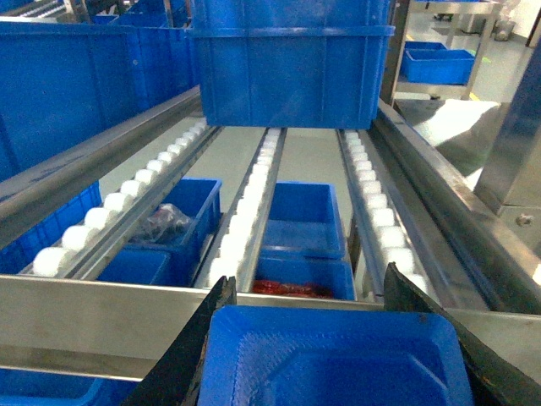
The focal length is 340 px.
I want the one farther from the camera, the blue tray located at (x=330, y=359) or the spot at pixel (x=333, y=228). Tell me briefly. the spot at pixel (x=333, y=228)
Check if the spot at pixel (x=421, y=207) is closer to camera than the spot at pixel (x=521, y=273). nope
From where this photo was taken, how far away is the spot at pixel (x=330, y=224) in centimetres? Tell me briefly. The camera is 113.9 centimeters from the spot at pixel (x=330, y=224).
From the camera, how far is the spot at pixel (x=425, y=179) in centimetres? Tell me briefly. It's 42.0 centimeters away.
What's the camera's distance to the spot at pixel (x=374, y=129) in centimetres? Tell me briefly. It's roughly 67.1 centimeters from the lens.
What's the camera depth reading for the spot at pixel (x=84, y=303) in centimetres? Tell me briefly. Estimated at 22.4 centimeters.
